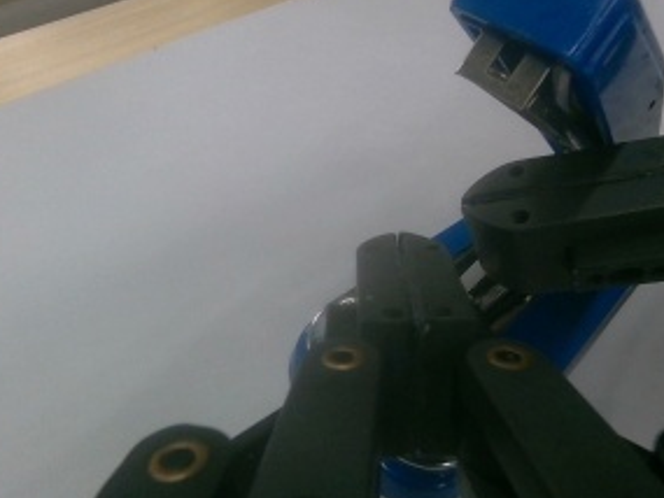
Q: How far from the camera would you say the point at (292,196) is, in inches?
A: 7.3 in
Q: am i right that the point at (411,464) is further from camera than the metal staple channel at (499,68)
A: yes
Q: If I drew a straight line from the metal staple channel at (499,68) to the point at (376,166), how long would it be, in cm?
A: 10.7 cm
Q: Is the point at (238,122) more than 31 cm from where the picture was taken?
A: no
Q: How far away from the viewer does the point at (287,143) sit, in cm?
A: 20.5 cm
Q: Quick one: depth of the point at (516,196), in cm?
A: 9.4 cm
